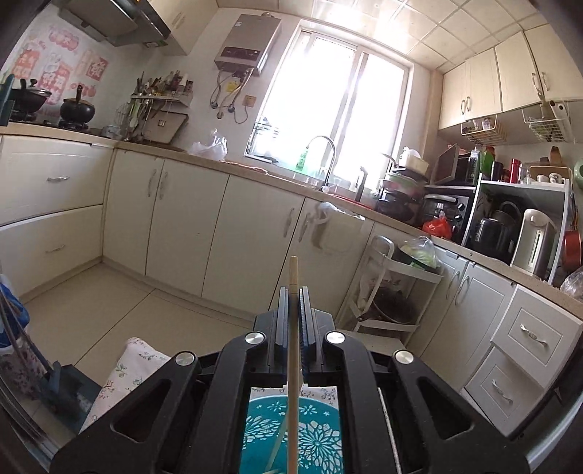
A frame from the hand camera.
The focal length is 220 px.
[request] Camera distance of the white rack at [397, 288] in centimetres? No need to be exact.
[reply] The white rack at [397, 288] lies at roughly 109 cm from the camera.
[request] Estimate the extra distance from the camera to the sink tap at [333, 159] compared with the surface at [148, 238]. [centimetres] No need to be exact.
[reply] The depth offset of the sink tap at [333, 159] relative to the surface at [148, 238] is 36 cm.
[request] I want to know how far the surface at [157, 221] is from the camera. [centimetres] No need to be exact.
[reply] The surface at [157, 221] lies at roughly 104 cm from the camera.
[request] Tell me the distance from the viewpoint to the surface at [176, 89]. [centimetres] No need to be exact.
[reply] The surface at [176, 89] has a depth from the camera of 126 cm.
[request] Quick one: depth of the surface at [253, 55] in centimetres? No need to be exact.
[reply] The camera is separated from the surface at [253, 55] by 120 cm.
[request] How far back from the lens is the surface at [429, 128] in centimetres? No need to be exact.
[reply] The surface at [429, 128] appears at a camera distance of 142 cm.
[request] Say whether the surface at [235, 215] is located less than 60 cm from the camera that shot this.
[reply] No.
